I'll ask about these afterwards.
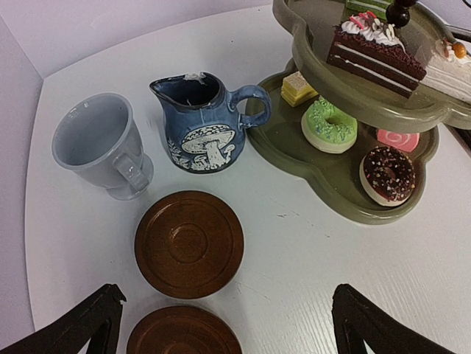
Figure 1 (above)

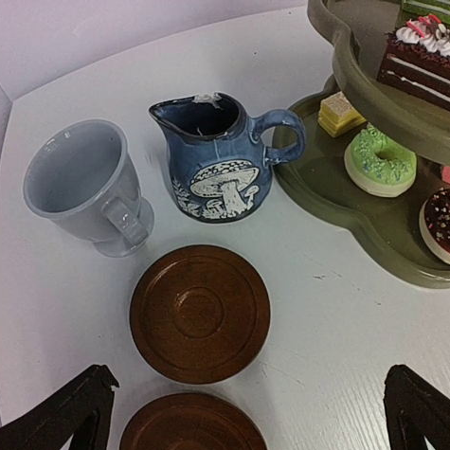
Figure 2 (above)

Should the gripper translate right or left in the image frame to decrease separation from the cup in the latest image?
Left
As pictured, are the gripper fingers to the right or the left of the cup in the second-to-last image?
Right
